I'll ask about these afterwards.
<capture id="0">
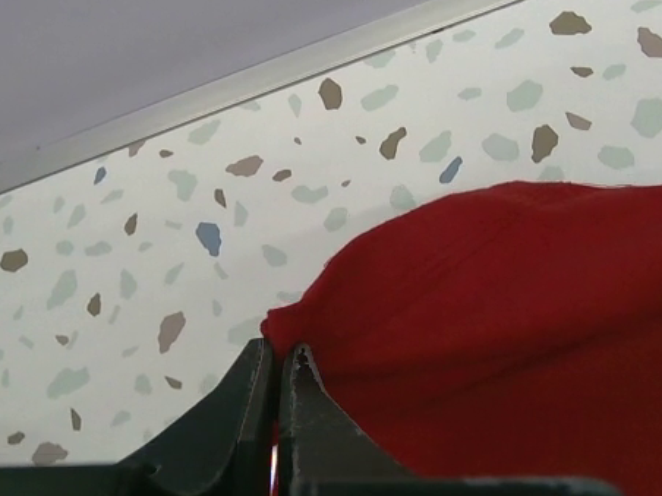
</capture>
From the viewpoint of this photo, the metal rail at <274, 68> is 330 millimeters away.
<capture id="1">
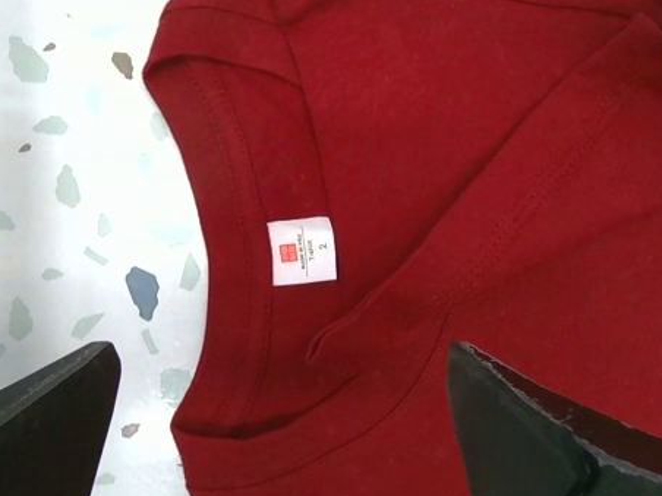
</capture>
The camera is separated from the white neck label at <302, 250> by 222 millimeters.
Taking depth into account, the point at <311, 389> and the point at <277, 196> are 77 millimeters apart.
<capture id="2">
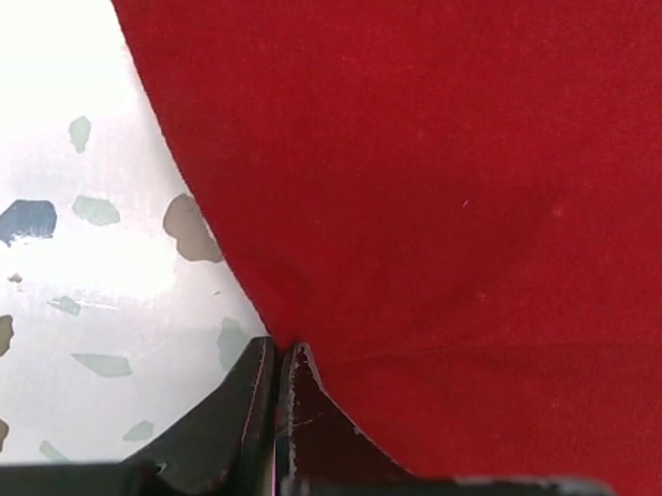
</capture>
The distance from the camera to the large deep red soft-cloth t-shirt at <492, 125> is 149 millimeters.
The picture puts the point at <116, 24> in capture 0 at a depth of 298 millimeters.
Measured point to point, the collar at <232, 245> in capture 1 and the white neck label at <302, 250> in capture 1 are 28 millimeters apart.
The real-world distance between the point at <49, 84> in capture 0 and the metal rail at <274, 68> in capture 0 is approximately 130 millimeters.
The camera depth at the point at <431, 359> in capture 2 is 159 millimeters.
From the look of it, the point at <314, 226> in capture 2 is 147 millimeters from the camera.
